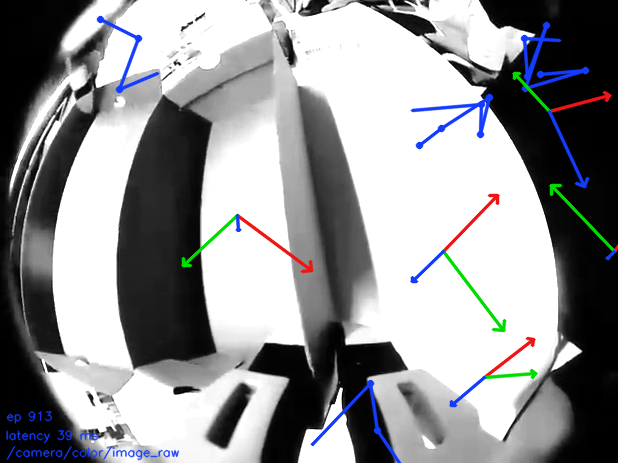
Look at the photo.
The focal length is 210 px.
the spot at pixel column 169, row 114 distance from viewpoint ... 15.1cm
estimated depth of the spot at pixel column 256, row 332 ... 15.4cm
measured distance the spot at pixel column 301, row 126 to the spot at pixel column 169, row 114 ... 15.9cm
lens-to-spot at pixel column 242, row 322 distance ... 15.8cm
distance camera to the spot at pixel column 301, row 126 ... 17.6cm
